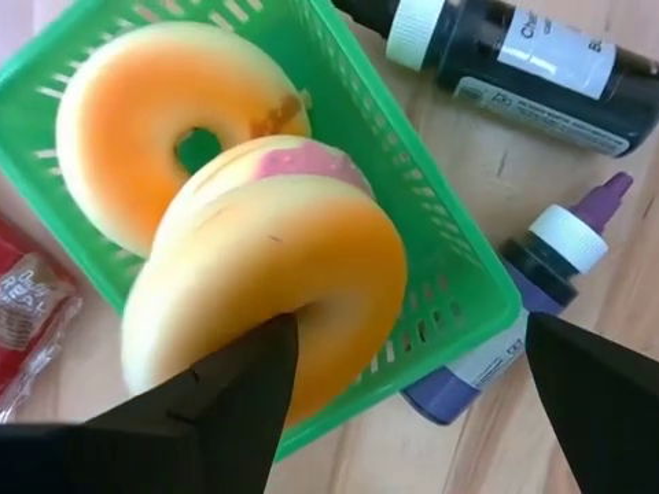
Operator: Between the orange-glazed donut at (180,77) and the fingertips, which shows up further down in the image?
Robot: The fingertips are further down in the image.
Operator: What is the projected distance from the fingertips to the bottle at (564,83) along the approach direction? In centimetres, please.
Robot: Approx. 5.7 cm.
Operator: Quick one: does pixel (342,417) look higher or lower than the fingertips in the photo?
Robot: Pixel (342,417) is lower in the photo.
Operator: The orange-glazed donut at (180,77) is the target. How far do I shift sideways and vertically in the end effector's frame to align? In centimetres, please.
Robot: To center the orange-glazed donut at (180,77) on the tool axis, the gripper moves 6.5 cm left and 5.9 cm up.
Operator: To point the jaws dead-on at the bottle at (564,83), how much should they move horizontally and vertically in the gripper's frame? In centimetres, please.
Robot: To line the gripper up with the bottle at (564,83) in its own frame, it should move 5.1 cm right and 5.8 cm up.
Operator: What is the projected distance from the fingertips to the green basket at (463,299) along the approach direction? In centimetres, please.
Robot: Approx. 3.5 cm.
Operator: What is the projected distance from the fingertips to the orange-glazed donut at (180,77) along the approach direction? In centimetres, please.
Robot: Approx. 3.7 cm.
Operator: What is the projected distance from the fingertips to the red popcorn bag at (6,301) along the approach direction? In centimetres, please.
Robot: Approx. 7.0 cm.
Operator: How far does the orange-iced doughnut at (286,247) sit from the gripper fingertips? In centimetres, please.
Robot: The fingertips are 3.8 cm from the orange-iced doughnut at (286,247).
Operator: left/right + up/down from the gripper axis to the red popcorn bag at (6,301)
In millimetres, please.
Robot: The alignment correction needed for the red popcorn bag at (6,301) in the gripper frame is 166 mm left and 28 mm down.
